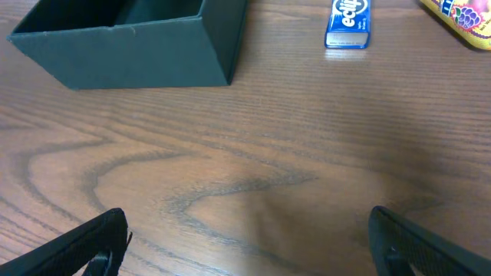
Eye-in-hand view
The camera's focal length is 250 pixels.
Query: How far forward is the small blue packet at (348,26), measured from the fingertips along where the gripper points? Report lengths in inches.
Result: 6.8
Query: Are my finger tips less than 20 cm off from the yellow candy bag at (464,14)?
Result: no
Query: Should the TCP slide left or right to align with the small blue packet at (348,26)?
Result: right
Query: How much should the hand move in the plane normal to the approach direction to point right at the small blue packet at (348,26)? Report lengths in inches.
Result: right: 3.7, up: 2.7
